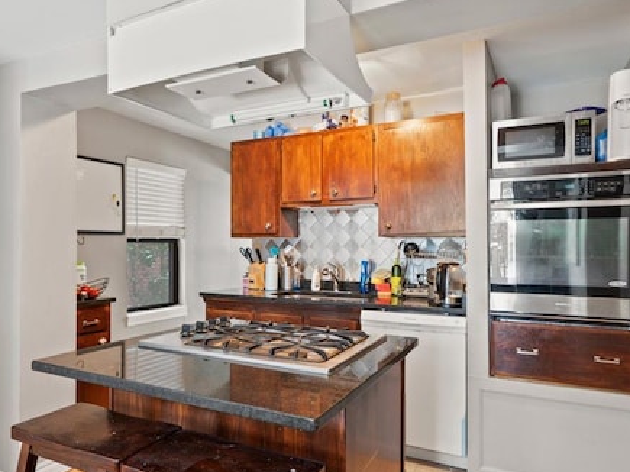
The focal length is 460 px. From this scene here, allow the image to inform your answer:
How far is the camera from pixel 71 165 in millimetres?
2765

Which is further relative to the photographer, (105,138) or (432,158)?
(105,138)

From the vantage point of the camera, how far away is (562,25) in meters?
2.31

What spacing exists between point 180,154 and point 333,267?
1.89 metres

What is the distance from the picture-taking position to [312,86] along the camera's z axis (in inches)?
62.5

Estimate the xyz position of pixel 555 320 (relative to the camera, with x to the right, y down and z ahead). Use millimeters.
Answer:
(1244, 441, 2390)

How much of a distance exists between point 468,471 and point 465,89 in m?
2.13

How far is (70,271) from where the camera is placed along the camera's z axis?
273 centimetres

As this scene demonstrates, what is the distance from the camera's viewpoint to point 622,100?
2328 mm

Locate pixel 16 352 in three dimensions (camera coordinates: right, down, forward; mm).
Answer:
(-1601, 628, 2452)

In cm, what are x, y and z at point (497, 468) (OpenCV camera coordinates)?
(99, 127, 248)

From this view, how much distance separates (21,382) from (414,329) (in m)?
2.21

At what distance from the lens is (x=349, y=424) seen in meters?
1.31

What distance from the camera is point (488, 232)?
2.58 meters

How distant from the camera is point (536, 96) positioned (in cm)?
313

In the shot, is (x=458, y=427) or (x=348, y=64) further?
(x=458, y=427)

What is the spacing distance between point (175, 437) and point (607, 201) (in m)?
2.21

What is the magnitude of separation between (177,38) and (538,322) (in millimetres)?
2143

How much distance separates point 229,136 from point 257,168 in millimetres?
998

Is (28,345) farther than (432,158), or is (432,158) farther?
(432,158)

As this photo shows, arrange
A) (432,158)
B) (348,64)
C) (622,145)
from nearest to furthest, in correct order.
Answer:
(348,64), (622,145), (432,158)

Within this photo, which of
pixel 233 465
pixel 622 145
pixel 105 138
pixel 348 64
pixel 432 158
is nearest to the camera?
pixel 233 465

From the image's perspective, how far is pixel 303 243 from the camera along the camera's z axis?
3.82 meters
